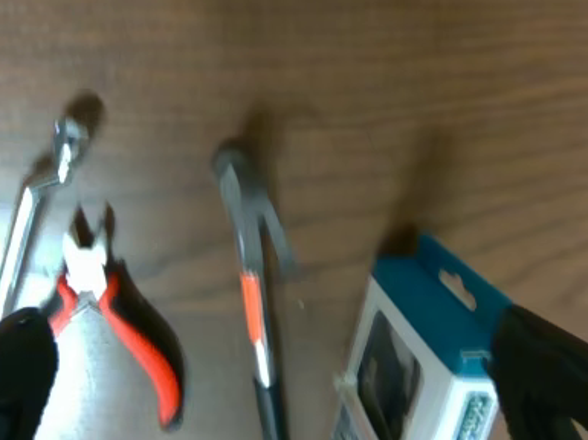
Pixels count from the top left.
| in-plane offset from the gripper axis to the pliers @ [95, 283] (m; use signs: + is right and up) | -0.069, -0.057 |
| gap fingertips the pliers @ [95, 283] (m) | 0.129 |
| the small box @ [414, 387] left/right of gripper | right |
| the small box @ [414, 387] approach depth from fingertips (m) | 0.062 |
